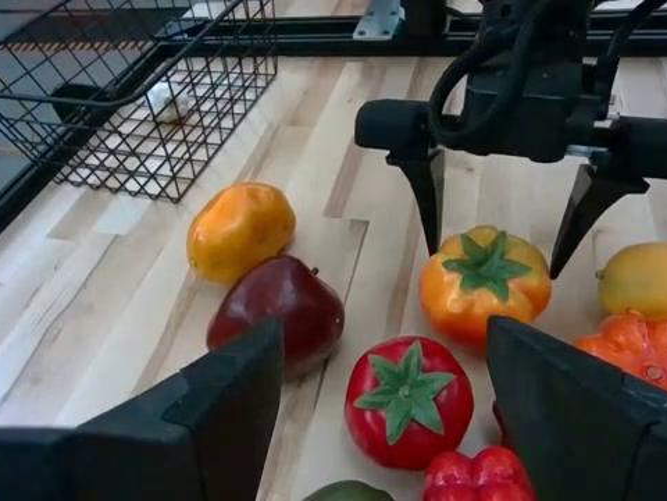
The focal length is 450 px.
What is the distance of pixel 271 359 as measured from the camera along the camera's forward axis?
0.301ft

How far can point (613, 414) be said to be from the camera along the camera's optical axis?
0.199 ft

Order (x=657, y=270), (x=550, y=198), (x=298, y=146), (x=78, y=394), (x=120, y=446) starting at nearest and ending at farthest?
(x=120, y=446) < (x=657, y=270) < (x=78, y=394) < (x=550, y=198) < (x=298, y=146)

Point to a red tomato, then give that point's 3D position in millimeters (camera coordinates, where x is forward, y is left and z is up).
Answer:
[409, 401], at (218, -37, -74)

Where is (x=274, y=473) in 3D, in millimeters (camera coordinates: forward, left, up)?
(265, 35, -132)

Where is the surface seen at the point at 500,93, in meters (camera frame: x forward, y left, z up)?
(0.194, -0.073, 0.068)

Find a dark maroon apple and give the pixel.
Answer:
(281, 311)

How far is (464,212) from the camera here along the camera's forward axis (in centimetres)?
37.7

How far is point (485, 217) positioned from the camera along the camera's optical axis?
1.210 feet

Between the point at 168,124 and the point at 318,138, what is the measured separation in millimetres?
189

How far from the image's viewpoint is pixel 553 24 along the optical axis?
0.715 ft

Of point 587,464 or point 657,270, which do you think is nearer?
point 587,464

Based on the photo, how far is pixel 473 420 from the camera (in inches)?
10.51

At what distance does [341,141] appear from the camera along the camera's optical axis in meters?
0.46

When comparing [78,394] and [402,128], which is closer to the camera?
[402,128]

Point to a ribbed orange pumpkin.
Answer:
[659, 359]

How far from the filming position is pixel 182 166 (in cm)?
47.0

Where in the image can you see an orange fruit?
(239, 227)

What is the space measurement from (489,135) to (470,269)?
0.312ft

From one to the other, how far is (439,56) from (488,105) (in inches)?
14.89
